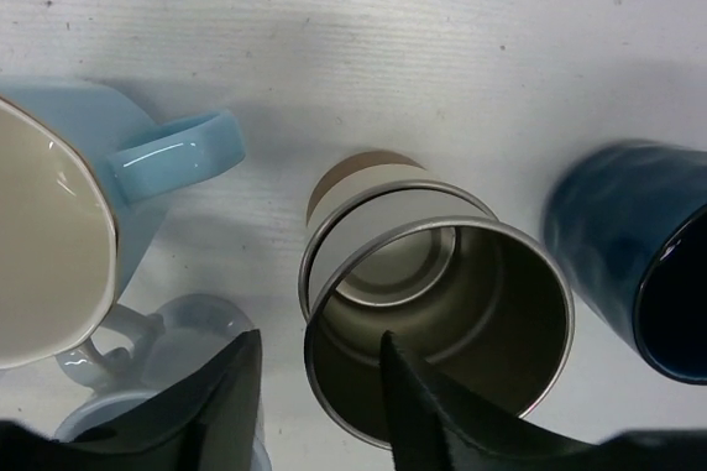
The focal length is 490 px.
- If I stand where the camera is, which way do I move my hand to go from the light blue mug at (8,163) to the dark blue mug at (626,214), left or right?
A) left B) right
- B
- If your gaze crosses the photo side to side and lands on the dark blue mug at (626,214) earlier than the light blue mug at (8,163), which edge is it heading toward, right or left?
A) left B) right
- A
